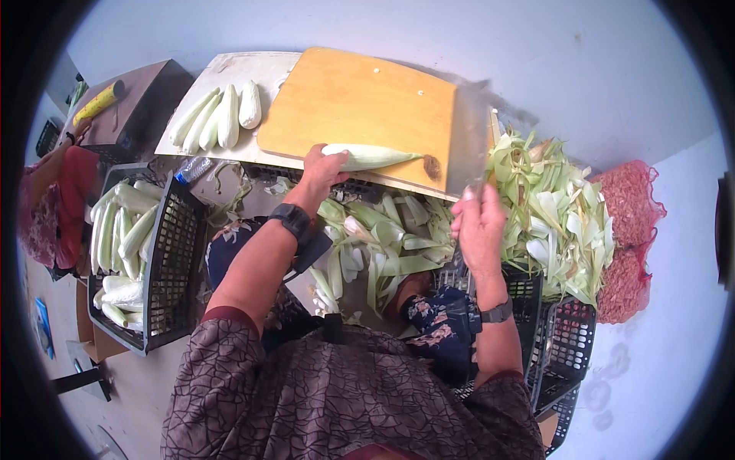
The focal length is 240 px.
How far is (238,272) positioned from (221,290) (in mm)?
30

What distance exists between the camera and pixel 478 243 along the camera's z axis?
272mm

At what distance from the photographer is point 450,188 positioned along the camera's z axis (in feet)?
1.18

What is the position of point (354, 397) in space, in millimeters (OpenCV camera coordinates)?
(-23, 170, 197)

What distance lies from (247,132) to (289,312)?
15.59 inches

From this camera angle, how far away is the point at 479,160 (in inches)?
11.43

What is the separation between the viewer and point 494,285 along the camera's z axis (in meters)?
0.28

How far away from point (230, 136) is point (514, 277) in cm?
92.3

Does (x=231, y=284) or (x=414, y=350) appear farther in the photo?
(x=414, y=350)

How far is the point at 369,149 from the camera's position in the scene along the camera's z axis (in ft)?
1.40

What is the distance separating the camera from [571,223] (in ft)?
1.68

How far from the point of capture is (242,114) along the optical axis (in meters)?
0.41

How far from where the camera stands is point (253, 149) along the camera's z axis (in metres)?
0.44

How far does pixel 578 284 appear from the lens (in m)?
0.61

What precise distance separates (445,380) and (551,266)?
0.46 meters

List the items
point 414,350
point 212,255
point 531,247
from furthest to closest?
point 531,247 > point 414,350 > point 212,255

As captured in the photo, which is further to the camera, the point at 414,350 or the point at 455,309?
the point at 414,350

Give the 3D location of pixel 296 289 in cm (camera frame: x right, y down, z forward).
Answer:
(-25.5, 18.7, 70.6)

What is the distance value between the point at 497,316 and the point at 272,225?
32.3cm

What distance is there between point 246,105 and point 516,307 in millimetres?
970

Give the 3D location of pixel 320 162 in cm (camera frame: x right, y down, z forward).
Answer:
(-8.4, -10.3, 33.9)

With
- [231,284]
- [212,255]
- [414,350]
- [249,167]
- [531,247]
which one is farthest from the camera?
[249,167]
